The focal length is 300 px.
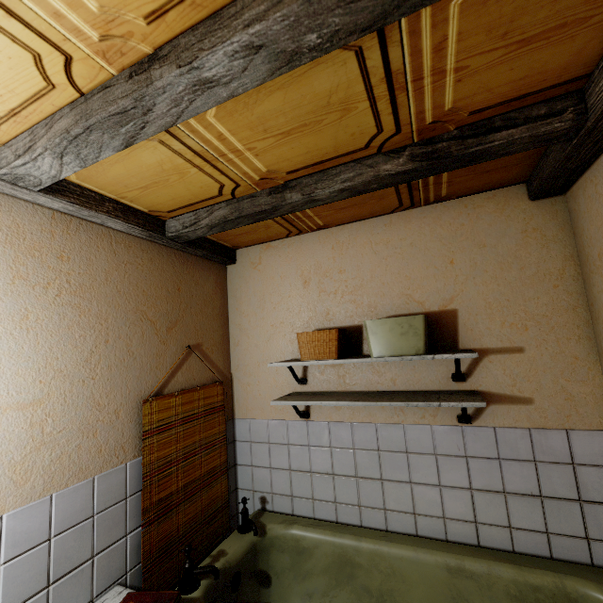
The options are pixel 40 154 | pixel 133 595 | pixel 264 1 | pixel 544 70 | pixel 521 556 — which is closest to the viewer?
pixel 264 1

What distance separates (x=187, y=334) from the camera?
220cm

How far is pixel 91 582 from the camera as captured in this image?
1451 millimetres

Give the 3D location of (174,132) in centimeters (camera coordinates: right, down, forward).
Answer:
(-51, -68, 121)

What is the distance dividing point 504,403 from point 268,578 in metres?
1.93

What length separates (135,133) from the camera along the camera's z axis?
1.05 metres

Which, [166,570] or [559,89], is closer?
[559,89]

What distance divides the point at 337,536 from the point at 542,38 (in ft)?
8.67

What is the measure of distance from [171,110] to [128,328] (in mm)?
1286

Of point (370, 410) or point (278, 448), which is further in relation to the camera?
point (278, 448)

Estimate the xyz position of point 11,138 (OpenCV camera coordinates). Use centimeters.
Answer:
(-113, -64, 118)

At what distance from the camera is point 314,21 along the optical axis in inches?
28.6

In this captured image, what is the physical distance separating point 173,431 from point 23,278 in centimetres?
120

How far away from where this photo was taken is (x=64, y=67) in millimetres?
909

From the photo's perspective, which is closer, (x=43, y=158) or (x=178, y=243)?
(x=43, y=158)

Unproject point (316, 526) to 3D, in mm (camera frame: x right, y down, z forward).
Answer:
(102, 1566, 2102)

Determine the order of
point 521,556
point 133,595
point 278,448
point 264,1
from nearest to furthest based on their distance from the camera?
point 264,1 → point 133,595 → point 521,556 → point 278,448

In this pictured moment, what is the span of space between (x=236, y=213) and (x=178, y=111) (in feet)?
2.66

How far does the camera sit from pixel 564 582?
4.97 feet

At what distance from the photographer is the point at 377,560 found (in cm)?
187

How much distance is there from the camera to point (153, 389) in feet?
6.20

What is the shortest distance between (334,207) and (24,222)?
164cm

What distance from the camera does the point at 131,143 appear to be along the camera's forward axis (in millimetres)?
1096
